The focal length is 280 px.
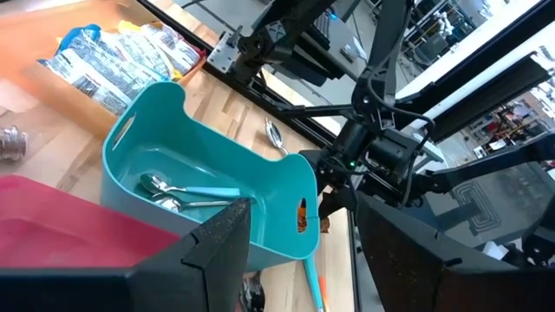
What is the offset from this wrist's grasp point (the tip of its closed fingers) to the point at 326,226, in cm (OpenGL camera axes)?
(8.1, -11.4, -44.0)

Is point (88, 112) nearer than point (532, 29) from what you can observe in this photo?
Yes

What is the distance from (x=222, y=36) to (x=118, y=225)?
593 millimetres

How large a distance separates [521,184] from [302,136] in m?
1.48

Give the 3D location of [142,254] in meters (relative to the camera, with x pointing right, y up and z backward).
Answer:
(-0.164, -0.115, -0.334)

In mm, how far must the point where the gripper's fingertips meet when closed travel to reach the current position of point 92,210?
259

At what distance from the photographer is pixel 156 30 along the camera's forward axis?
0.50 m

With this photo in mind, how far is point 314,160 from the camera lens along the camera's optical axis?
0.48 metres

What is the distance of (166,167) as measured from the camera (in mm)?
429

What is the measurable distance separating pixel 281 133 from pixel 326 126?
20.3cm

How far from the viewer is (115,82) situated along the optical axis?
0.38 meters

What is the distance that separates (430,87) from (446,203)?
1465mm

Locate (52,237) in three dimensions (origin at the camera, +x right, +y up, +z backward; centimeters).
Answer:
(-24.2, -8.4, -29.6)

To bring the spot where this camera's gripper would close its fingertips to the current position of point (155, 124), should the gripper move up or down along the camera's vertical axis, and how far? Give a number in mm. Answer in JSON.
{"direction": "up", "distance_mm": 68}

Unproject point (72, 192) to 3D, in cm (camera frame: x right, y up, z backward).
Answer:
(-24.9, -4.1, -33.4)

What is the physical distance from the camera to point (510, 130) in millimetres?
4726

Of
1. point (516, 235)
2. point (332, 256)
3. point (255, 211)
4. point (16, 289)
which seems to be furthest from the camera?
point (516, 235)

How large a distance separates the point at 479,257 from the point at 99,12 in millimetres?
614

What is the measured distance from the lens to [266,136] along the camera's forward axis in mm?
636

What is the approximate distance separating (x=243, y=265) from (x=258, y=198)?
417mm

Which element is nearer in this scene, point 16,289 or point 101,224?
point 16,289

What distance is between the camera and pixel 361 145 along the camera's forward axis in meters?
0.49

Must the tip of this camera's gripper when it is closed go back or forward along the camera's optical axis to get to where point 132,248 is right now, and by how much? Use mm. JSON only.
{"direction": "forward", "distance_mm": 216}

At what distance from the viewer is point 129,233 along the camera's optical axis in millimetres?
305

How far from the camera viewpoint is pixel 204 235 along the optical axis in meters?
0.07

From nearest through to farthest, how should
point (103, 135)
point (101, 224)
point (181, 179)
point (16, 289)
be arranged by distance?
1. point (16, 289)
2. point (101, 224)
3. point (103, 135)
4. point (181, 179)

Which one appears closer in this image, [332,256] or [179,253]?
[179,253]
